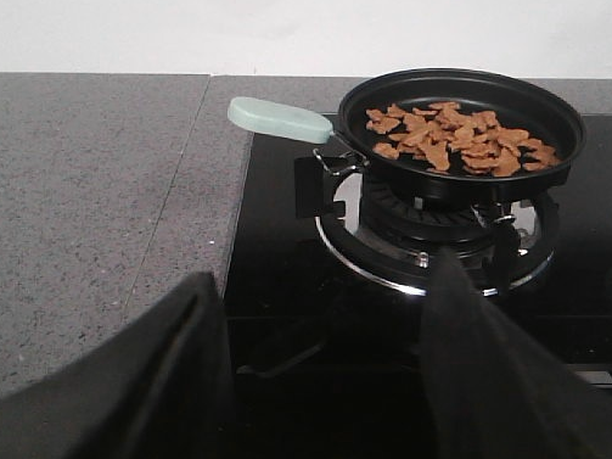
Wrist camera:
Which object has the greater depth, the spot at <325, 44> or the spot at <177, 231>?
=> spot at <325, 44>
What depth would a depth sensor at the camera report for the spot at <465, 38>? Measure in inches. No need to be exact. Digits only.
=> 25
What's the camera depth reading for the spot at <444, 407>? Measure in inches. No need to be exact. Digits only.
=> 4
